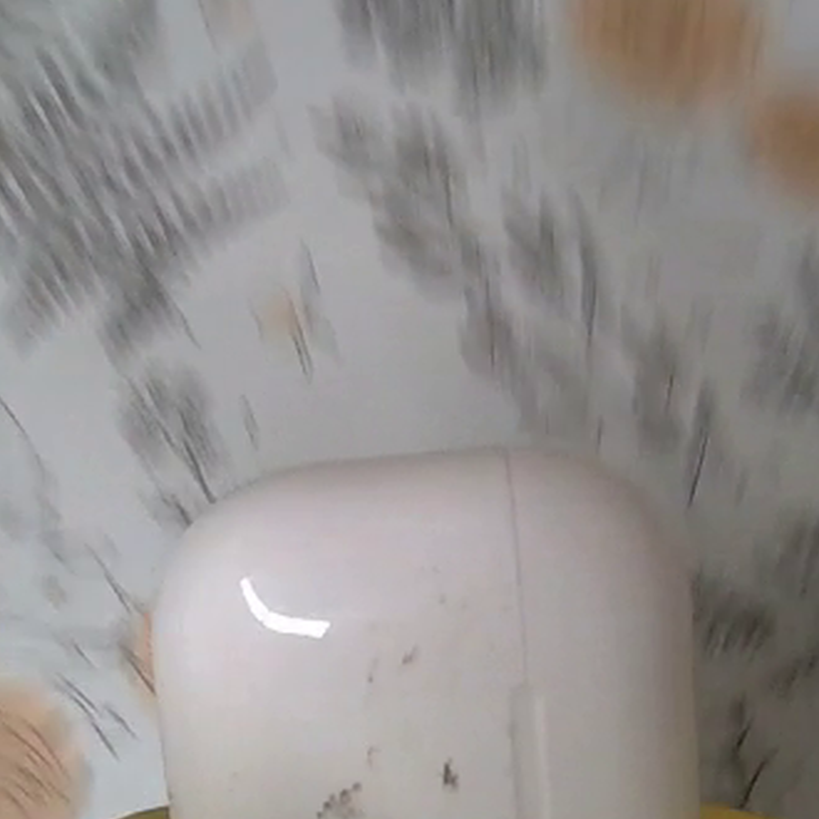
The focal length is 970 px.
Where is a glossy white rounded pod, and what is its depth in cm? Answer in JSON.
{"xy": [430, 740], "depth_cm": 6.9}
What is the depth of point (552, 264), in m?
0.191
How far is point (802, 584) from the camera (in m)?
0.177
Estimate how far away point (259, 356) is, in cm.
18.5
